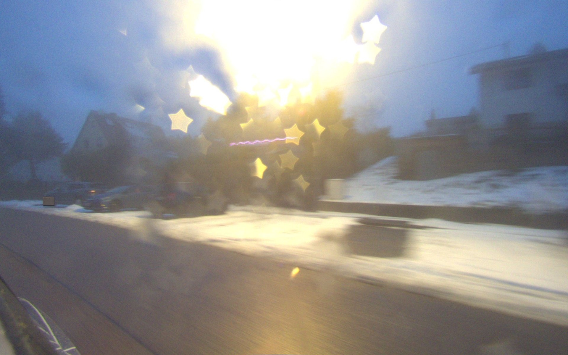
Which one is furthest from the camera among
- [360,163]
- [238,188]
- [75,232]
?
[360,163]

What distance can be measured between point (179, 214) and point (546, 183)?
13.4m

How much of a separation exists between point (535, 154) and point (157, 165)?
24028 millimetres

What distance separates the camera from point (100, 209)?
14.5 m

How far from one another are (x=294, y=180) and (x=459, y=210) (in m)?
6.57

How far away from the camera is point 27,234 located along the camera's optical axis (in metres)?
9.12

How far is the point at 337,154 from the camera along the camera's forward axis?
17019 mm

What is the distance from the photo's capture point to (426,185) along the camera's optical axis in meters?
12.9

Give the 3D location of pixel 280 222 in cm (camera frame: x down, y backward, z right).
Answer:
(167, -1103, 5)

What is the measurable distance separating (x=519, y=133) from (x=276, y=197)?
10.9 metres

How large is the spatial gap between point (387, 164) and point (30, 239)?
15151 mm

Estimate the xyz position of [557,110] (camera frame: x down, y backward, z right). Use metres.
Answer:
(-4.15, -18.95, 17.83)

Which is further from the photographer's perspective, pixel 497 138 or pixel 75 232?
pixel 497 138

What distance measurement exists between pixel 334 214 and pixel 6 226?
12.8 metres

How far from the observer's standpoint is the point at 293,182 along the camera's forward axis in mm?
13741

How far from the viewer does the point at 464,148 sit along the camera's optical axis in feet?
42.4

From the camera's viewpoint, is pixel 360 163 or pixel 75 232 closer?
pixel 75 232

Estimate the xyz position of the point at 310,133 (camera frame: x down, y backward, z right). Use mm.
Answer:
(-2560, -18039, 1908)

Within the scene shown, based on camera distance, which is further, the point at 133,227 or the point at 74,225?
the point at 74,225

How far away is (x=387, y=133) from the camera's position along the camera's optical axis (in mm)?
24073

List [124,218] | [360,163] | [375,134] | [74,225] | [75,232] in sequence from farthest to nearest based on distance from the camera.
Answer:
[375,134] > [360,163] > [124,218] > [74,225] > [75,232]

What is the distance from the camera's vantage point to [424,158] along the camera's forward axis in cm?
1392

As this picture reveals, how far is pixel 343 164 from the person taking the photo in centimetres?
1661
